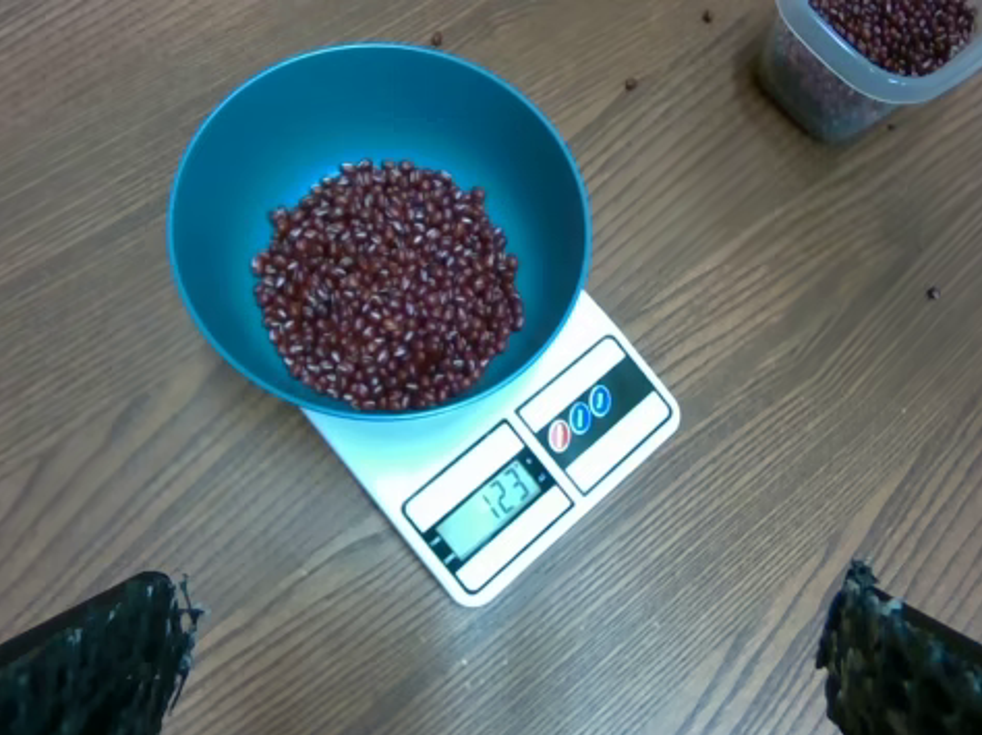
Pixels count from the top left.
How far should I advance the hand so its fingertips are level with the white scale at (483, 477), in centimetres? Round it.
20 centimetres
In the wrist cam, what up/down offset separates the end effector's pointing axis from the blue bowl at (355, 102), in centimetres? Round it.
up: 5 centimetres
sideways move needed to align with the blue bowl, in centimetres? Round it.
left: 7 centimetres
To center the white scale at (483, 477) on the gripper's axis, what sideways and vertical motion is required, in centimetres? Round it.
left: 1 centimetre, down: 12 centimetres
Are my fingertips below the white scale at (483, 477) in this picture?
yes
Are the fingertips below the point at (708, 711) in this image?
no
